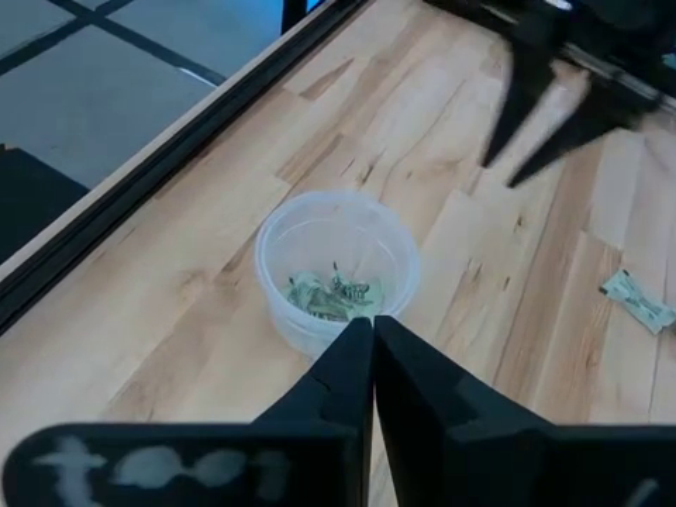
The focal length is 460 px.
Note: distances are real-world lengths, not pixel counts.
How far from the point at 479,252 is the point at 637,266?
0.163 meters

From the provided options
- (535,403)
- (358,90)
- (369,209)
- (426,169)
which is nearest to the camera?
(369,209)

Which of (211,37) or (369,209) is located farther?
(211,37)

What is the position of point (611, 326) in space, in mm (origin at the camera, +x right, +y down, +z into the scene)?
(240, 64, 397)

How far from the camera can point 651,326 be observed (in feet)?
1.313

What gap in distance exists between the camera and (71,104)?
65.47 inches

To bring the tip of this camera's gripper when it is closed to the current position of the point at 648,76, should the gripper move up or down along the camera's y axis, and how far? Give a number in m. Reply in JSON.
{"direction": "up", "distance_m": 0.112}

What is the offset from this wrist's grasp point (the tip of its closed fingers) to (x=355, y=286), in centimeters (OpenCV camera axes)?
(0.4, 0.5, 24.5)

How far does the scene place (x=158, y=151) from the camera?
0.414 m

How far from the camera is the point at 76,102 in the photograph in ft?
5.486

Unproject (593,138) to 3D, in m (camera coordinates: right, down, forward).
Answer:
(0.155, -0.069, 0.276)

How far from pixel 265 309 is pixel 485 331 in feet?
0.591

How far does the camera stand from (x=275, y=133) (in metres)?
0.468

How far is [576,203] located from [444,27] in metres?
0.325

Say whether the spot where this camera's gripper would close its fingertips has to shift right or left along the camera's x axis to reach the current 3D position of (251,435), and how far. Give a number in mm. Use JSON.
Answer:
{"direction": "left", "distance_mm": 16}

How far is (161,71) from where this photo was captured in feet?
6.031

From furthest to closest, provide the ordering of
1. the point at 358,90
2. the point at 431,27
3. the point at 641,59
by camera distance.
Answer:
the point at 431,27 → the point at 358,90 → the point at 641,59

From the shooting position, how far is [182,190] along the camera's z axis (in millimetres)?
408

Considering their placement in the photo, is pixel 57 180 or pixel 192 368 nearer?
pixel 192 368

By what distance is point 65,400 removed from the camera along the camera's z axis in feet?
0.972

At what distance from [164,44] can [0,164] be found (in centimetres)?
84.7

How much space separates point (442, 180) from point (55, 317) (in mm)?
362

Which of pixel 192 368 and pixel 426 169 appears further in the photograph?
pixel 426 169

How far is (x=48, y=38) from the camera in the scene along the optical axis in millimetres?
1855

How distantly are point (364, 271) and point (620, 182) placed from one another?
344 millimetres

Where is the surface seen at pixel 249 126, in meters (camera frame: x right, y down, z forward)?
(-0.090, -0.131, 0.468)

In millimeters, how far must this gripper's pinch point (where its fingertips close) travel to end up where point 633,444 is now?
76
